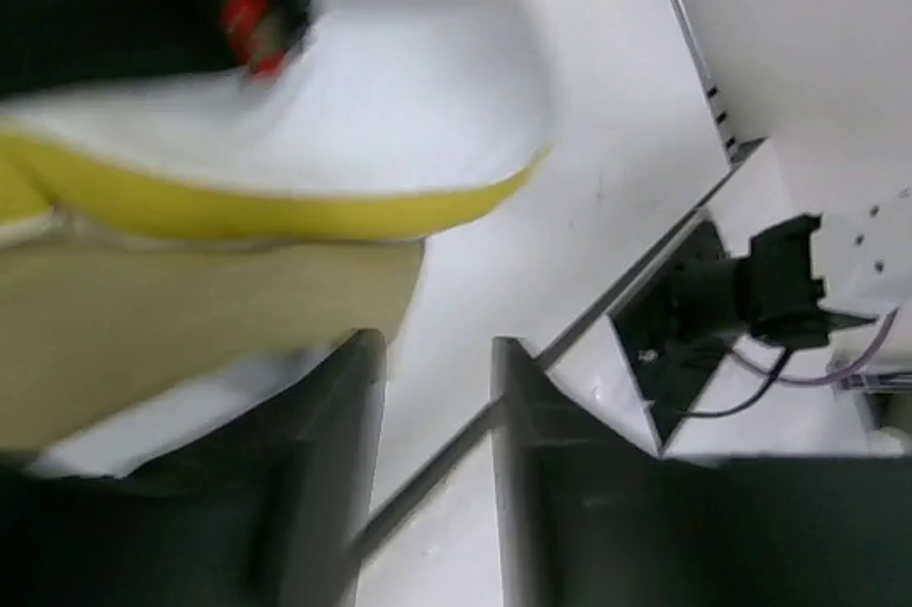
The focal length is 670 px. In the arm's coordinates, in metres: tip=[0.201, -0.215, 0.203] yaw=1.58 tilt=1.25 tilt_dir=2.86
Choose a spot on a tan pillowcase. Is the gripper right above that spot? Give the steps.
Tan pillowcase: pixel (138, 317)
Where the gripper would land: (164, 391)
Offset right in the picture ≈ -0.030 m
Offset up in the picture ≈ 0.020 m
Picture right, in the arm's axes = (cos(yaw), sin(yaw)) = (cos(1.58), sin(1.58)) = (-0.009, 1.000)
Picture up, in the arm's axes = (-sin(yaw), cos(yaw)) = (-1.000, -0.009)
Move = offset right × picture right + offset up × picture up = -0.030 × (-0.009, 1.000) + 0.020 × (-1.000, -0.009) = (-0.020, -0.030) m
Target = tip + move = (0.201, -0.215) + (-0.020, -0.030) = (0.181, -0.245) m
Distance to move = √((-0.020)² + (-0.030)²) = 0.036 m
Lined up (within 0.02 m)? 0.036 ≥ 0.02, so no
